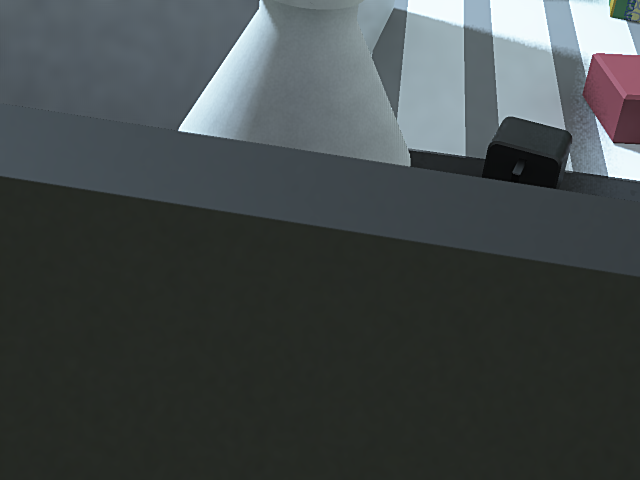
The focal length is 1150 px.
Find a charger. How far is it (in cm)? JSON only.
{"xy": [528, 153], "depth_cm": 57.0}
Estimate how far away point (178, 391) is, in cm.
17.2
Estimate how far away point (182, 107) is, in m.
0.573
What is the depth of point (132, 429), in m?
0.177
